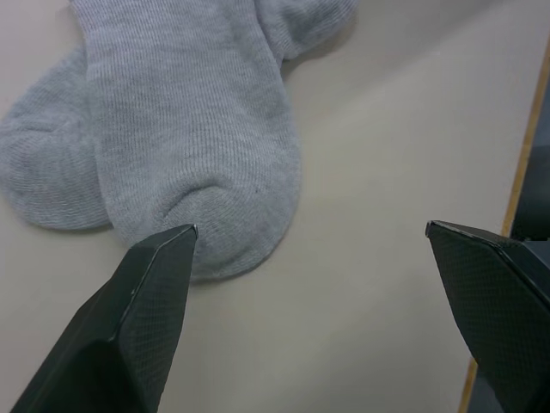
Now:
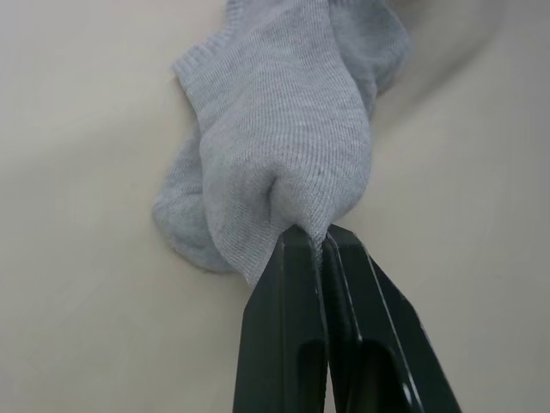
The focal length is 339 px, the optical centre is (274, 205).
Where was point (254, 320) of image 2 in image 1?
on the gripper
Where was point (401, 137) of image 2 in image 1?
[346, 52]
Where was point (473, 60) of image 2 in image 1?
out of view
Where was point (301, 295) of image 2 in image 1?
on the gripper
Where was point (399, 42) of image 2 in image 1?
out of view
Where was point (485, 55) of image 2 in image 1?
out of view
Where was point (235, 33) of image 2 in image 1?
out of view
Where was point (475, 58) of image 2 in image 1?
out of view
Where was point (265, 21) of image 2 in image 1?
out of view
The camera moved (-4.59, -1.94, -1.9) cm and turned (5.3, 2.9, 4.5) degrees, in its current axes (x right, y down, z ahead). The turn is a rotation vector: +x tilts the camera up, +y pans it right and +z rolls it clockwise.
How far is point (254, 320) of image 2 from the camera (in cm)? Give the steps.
In image 1: it moves with the camera, so can't triangulate
Depth by eye: about 6.4 cm
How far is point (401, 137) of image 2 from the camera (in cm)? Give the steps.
In image 1: (346, 52)
Lens distortion: small
Without the rotation = (346, 52) rotated by (-5.3, -2.9, -4.5) degrees = (316, 85)
Shift in x = 316 - 401 = -85 px
Pixels from centre = 316 - 274 = 42 px
Depth = (focal length * move right - pixels from centre * move ahead) / shift = (339 * (-4.59) - 42 * (-1.9)) / (-85) = (-1556.01 - (-79.8)) / (-85) = -1476.21 / (-85) = 17.4 cm
